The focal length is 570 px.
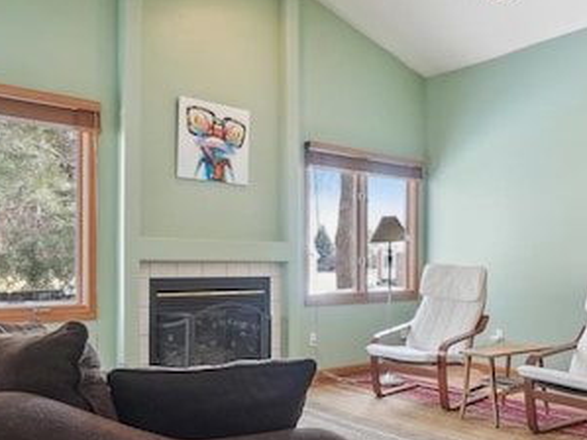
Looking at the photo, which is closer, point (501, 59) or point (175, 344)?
point (175, 344)

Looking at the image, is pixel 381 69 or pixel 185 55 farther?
pixel 381 69

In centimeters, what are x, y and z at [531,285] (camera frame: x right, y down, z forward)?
(215, 60, 486)

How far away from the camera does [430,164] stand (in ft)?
19.6

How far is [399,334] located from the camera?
5416mm

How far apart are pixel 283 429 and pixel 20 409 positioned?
578 millimetres

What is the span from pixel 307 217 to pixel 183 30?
1798 mm

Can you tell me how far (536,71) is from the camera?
4.99 meters

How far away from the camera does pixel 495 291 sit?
5162 mm

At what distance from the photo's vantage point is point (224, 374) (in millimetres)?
1252

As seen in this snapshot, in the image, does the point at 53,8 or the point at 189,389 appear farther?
the point at 53,8

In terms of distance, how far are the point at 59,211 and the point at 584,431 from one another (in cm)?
381

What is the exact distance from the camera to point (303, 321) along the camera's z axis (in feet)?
16.2

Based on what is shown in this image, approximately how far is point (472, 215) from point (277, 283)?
2.08m

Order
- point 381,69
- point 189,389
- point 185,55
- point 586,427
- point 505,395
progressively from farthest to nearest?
point 381,69, point 185,55, point 505,395, point 586,427, point 189,389

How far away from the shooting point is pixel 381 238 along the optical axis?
484 centimetres

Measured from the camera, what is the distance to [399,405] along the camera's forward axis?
4003mm

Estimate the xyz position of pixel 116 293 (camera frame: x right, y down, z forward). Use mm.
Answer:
(-1268, 559, 4260)

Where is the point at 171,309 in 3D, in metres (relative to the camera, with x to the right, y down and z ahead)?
(-0.92, 0.71, 4.43)

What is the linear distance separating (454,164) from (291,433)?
4868mm

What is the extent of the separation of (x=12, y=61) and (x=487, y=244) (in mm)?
4085

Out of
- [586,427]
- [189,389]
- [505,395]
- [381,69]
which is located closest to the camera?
[189,389]

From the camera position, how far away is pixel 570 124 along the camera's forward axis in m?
4.69
